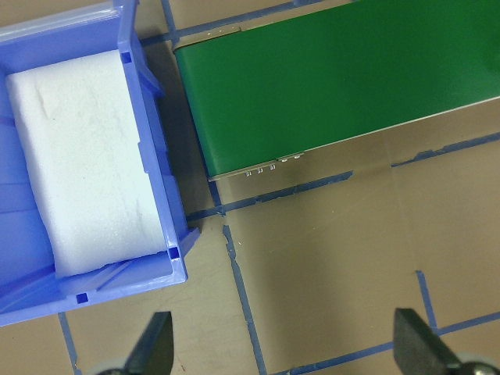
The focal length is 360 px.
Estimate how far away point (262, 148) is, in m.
0.416
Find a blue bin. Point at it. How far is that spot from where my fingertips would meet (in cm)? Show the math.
Where the fingertips would meet: at (280, 318), depth ~ 16.0 cm
Blue bin: at (32, 293), depth ~ 39.8 cm
Ahead = object depth - fingertip depth = 39.8 - 16.0 = 23.8 cm
Right of the fingertips ~ -25.6 cm
Down from the fingertips ~ 5.9 cm
Straight-line distance = sqrt(ahead**2 + right**2 + down**2) = sqrt(23.8**2 + (-25.6)**2 + 5.9**2) = 35.4 cm
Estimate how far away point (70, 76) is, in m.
0.449
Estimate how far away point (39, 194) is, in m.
0.448
